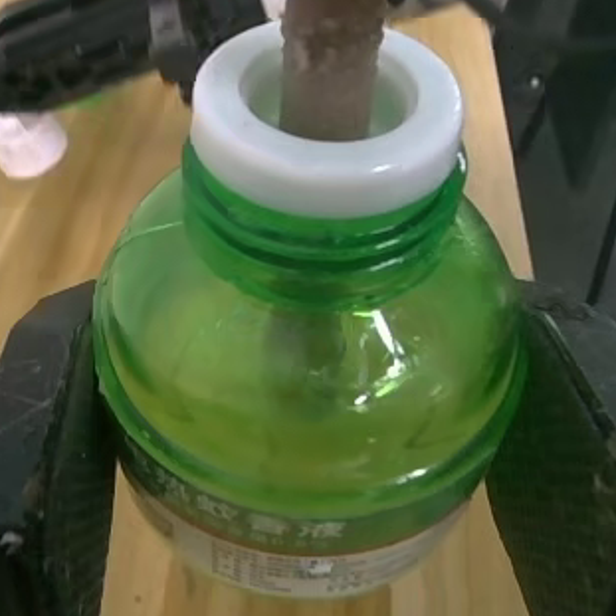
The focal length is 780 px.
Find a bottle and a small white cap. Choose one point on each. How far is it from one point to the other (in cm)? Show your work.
Bottle: pixel (313, 363), depth ~ 6.6 cm
Small white cap: pixel (26, 145), depth ~ 28.4 cm
Offset across the image ~ 9.1 cm
Depth offset = 28.4 - 6.6 = 21.8 cm
Straight-line distance = sqrt(offset across the image**2 + depth offset**2) = sqrt(9.1**2 + 21.8**2) = 23.6 cm
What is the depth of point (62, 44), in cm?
24.4
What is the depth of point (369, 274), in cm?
6.4
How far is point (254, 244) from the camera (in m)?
0.064
